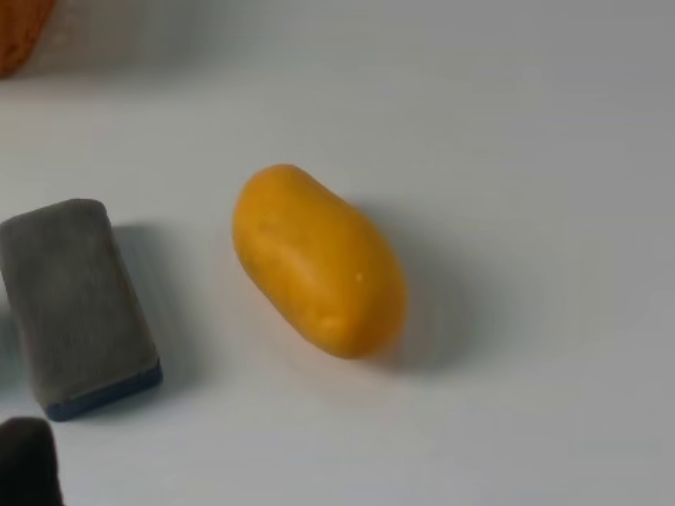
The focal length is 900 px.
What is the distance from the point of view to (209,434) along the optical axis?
41.8 cm

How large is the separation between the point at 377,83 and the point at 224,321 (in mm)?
202

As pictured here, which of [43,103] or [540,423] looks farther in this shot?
[43,103]

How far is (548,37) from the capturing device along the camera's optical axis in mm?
609

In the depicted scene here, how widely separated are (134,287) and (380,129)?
7.04 inches

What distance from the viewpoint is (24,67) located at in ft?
1.893

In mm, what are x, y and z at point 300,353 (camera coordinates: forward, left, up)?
(446, 18, -49)

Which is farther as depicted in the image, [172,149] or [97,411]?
[172,149]

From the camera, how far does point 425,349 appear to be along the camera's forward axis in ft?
1.475

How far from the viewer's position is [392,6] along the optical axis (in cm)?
62.7

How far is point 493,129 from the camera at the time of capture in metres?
0.553

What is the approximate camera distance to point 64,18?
60.8 cm

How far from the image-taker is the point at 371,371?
440 mm

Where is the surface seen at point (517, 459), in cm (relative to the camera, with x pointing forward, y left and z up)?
(41.1, -8.1, -9.3)

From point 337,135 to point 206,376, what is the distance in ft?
0.591

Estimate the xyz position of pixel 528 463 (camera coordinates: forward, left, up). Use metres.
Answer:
(0.410, -0.086, -0.095)

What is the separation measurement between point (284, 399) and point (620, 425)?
0.158 m

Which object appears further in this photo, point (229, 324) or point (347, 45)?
point (347, 45)

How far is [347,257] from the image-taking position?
1.335 feet

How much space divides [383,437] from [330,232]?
0.097m

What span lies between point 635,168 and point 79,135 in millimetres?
331
